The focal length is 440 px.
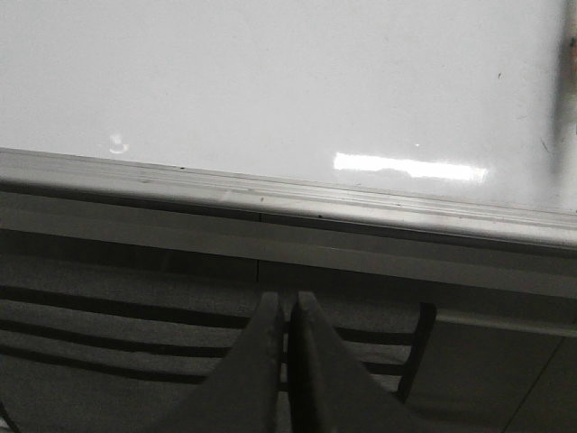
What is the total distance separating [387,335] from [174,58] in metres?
0.259

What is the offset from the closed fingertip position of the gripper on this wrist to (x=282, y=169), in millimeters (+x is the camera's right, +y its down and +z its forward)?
(-3, -50, 143)

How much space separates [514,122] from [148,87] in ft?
0.683

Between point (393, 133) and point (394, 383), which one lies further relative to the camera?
point (394, 383)

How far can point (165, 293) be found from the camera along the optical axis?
0.357 metres

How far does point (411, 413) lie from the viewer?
0.213ft

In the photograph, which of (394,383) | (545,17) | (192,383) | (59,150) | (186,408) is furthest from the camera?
(192,383)

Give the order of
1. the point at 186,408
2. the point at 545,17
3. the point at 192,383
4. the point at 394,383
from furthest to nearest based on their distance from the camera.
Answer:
the point at 192,383
the point at 394,383
the point at 545,17
the point at 186,408

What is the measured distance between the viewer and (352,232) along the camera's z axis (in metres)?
0.260

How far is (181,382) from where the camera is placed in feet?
1.394

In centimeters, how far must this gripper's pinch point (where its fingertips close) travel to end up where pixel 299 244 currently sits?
15.9

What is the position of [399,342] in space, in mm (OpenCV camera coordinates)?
(89, 116, 361)

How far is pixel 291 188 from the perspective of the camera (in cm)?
25.7

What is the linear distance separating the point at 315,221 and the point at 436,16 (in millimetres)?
132

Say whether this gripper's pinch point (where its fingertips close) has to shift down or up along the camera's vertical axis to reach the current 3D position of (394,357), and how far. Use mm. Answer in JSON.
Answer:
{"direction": "down", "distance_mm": 99}

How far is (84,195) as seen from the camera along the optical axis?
0.870 ft

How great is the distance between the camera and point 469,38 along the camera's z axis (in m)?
0.247

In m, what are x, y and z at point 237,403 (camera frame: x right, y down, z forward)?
(-0.008, 0.030, 0.066)

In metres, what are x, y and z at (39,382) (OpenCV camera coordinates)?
(-0.257, 0.189, 0.461)

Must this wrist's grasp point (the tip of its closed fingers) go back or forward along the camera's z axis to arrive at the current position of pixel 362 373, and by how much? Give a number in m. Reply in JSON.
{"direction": "back", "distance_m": 0.039}

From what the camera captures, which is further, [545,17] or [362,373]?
[545,17]

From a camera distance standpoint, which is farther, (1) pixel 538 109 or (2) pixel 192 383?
(2) pixel 192 383

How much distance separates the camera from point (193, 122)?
0.855ft

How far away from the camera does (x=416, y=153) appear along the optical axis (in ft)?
0.829

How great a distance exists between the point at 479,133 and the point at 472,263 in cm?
7.8

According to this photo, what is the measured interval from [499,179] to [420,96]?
0.063 metres

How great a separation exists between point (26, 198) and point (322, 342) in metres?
0.254
